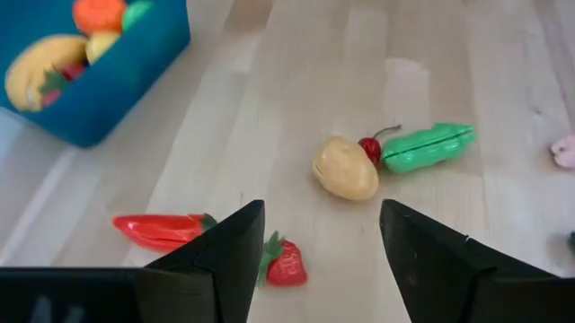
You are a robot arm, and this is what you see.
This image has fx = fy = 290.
what's the forward distance to the small red cherry from the fingertips along the gripper's pointing direction About 14.0 cm along the axis.
Lateral offset, tool tip to the pea pod? Approximately 10.3 cm right.
What would it take, sideways and vertically, for the arm to point at the strawberry? Move 1.2 cm left and 7.4 cm down to align with the strawberry.
Determine whether the potato is within 20 cm of the end-effector fingertips. (Y/N) Y
Would moving the gripper 30 cm in its pointing direction leave it still before the pea pod? (Y/N) N
